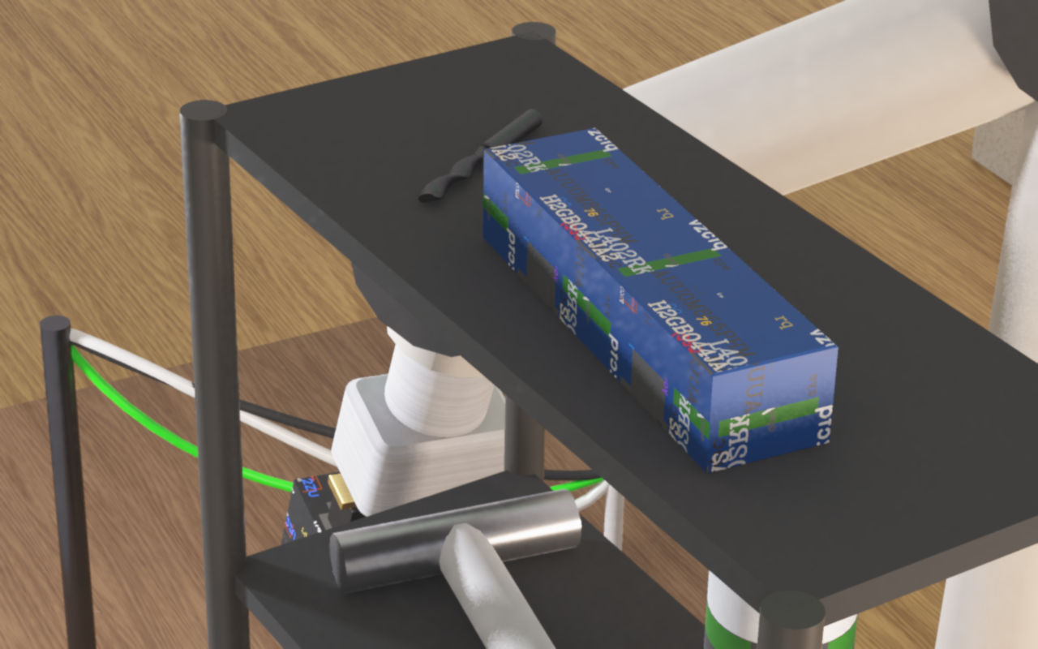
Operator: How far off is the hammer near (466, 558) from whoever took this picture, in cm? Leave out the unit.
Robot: 113.1
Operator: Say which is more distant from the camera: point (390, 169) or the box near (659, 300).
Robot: point (390, 169)
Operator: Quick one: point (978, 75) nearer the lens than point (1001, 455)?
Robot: Nope
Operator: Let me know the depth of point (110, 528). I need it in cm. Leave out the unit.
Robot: 199.0
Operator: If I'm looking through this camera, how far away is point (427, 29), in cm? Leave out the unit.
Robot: 478.6
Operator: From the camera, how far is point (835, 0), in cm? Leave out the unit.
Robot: 493.8
